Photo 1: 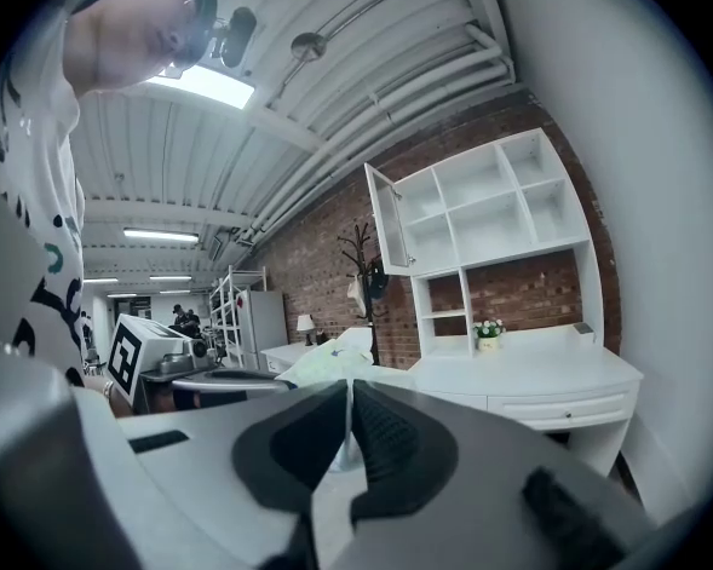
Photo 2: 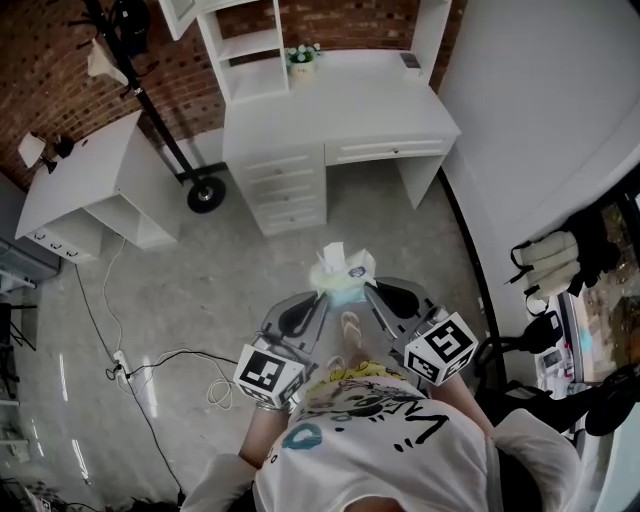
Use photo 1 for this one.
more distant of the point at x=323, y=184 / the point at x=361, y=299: The point at x=323, y=184
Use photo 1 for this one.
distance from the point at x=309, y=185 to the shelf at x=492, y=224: 1.9 m
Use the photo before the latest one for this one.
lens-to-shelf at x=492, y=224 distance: 1.0 m
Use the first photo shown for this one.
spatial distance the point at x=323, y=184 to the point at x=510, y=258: 2.0 m
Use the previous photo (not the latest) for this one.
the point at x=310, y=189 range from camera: 2.1 m
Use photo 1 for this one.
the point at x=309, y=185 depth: 2.0 m
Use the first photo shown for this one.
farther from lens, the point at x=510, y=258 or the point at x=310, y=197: The point at x=310, y=197
